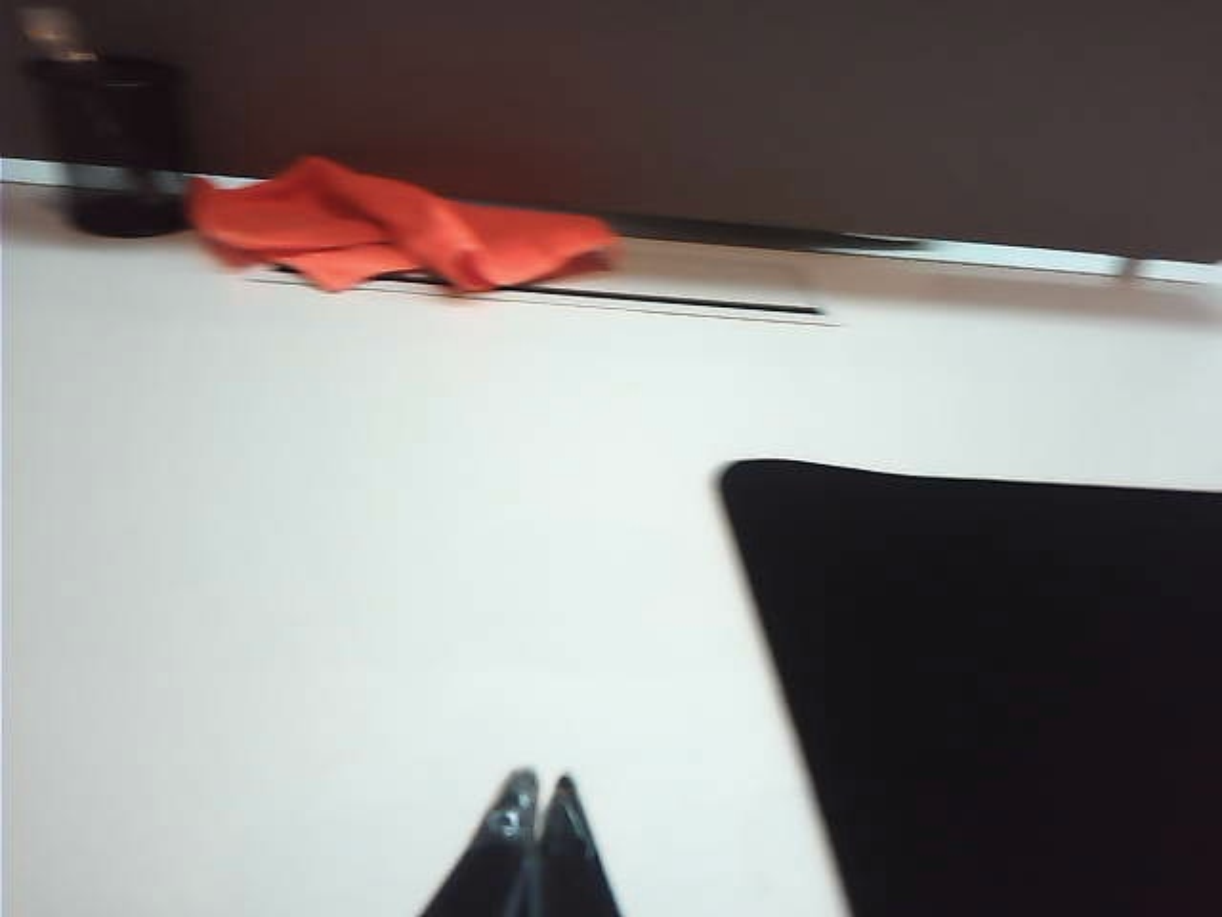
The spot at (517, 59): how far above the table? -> 12.7 centimetres.
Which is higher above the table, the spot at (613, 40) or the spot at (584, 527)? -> The spot at (613, 40).
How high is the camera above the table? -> 22.5 centimetres.
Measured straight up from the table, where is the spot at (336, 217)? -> 1.6 centimetres.
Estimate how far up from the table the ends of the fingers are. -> 14.2 centimetres.
